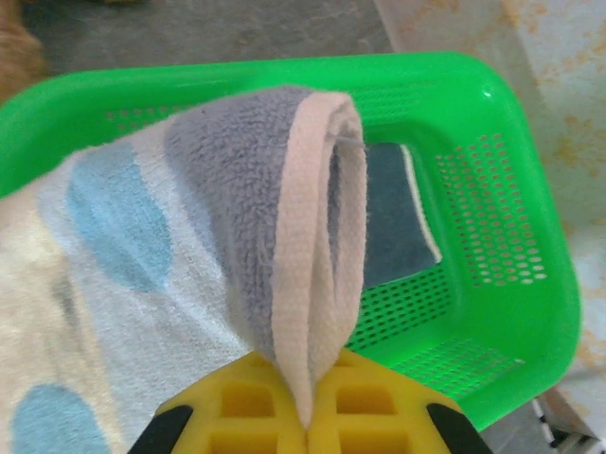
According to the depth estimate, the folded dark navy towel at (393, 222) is three hundred thirty-four millimetres from the camera.
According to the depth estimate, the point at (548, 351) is two hundred eighty-one millimetres from the camera.
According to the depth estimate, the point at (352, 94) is two hundred sixty-four millimetres from the camera.
